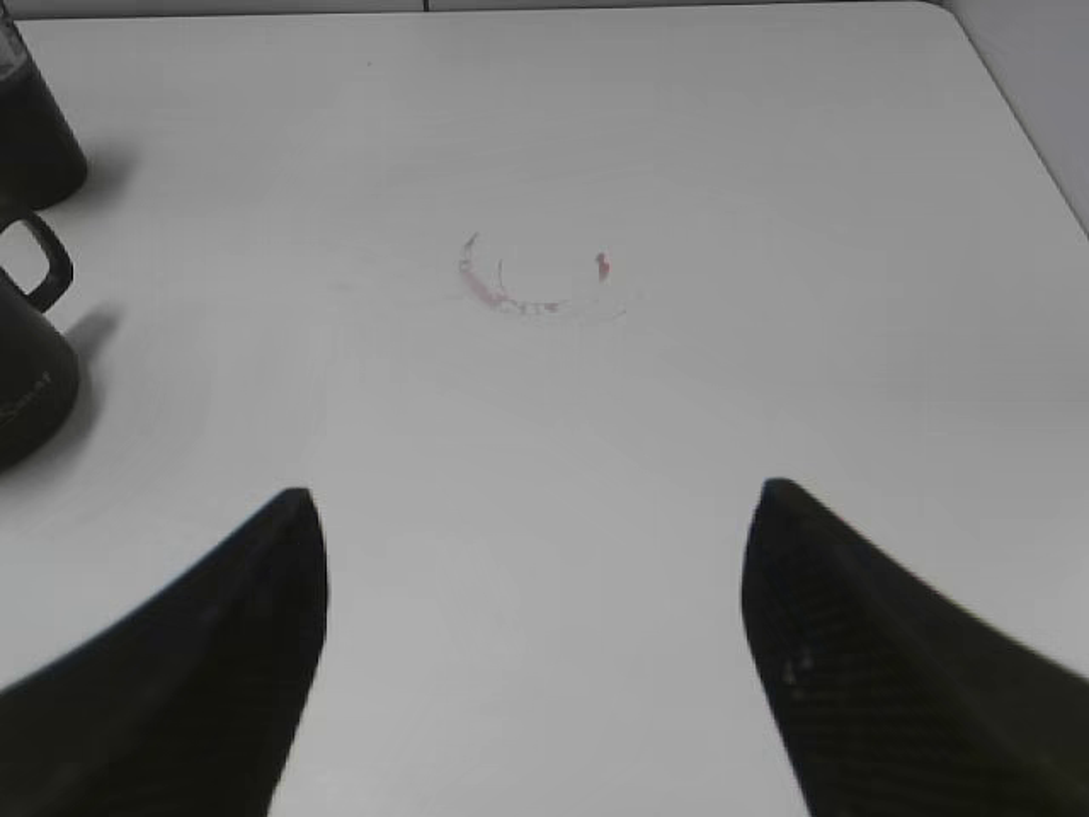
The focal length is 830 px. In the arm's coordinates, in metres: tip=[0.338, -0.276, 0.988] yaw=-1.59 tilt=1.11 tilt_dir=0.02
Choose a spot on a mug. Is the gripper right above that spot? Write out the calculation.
Mug: at (39, 365)
Where the gripper would land: below the image
Error right in the image ≈ -0.230 m
Error up in the image ≈ 0.188 m
Image right, in the arm's axes = (cos(yaw), sin(yaw)) = (cos(-1.59), sin(-1.59)) = (-0.019, -1.000)
Image up, in the arm's axes = (-sin(yaw), cos(yaw)) = (1.000, -0.019)
Move = error right × image right + error up × image up = -0.230 × (-0.019, -1.000) + 0.188 × (1.000, -0.019) = (0.192, 0.226) m
New position = tip + move = (0.338, -0.276) + (0.192, 0.226) = (0.530, -0.050) m
Length of the move = √(0.192² + 0.226²) = 0.297 m
Lined up (within 0.02 m)? 0.297 ≥ 0.02, so no
